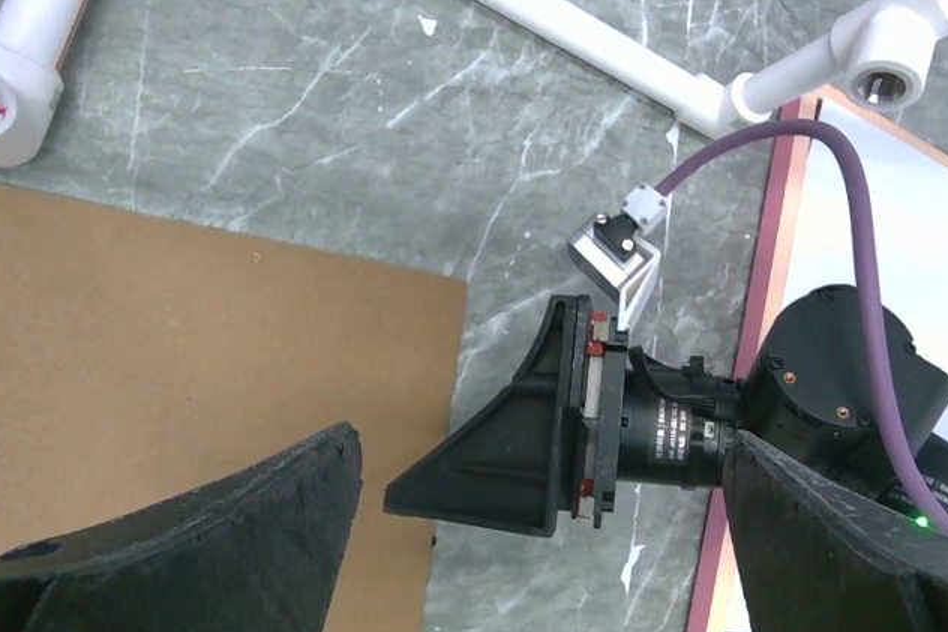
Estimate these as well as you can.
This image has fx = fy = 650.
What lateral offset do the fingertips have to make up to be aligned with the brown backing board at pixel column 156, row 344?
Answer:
left 20.0 centimeters
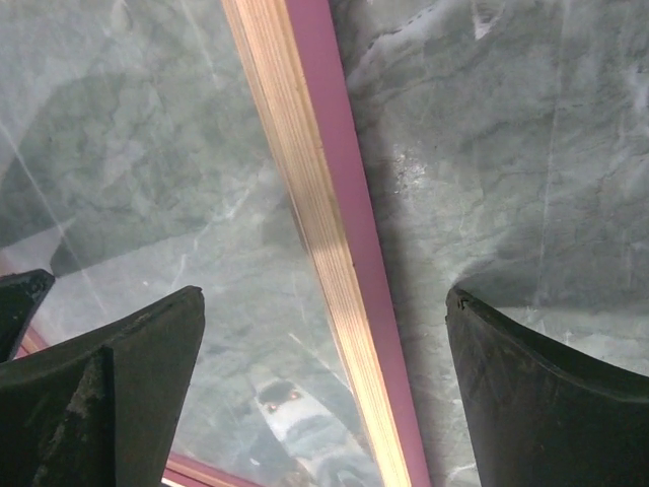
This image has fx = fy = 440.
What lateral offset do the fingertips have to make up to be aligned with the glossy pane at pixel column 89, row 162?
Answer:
left 10.0 centimeters
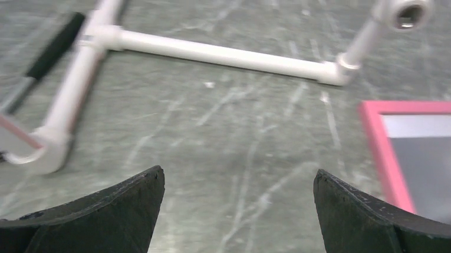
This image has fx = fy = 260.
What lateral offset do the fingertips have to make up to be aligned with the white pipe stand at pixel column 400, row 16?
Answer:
right 16.1 centimeters
